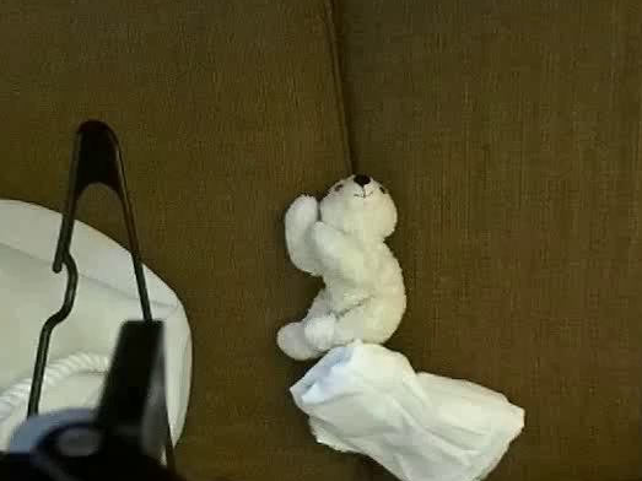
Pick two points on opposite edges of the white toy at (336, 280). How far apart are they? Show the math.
Physical size ~ 14.3 cm
Edge pixels: (328, 192), (343, 344)
Size in the image = sqrt((343 - 328)**2 + (344 - 192)**2) = 153 px
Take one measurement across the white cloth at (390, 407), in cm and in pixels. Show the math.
Physical size ~ 19.3 cm
Edge pixels: (313, 367), (497, 463)
Size in the image = sqrt((497 - 313)**2 + (463 - 367)**2) = 208 px
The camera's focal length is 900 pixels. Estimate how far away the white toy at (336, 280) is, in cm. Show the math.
Distance from the camera = focal length * physical size / size in the image = 900 * 14.3 / 153 = 84.1 cm
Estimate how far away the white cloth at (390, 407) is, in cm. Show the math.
Distance from the camera = focal length * physical size / size in the image = 900 * 19.3 / 208 = 83.5 cm
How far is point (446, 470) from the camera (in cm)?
85.6
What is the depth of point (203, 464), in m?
0.965
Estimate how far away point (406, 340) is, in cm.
87.4
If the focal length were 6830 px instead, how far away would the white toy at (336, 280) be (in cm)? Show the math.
Distance from the camera = focal length * physical size / size in the image = 6830 * 14.3 / 153 = 638.4 cm
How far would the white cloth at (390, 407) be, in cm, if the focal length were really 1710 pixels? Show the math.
Distance from the camera = focal length * physical size / size in the image = 1710 * 19.3 / 208 = 158.7 cm
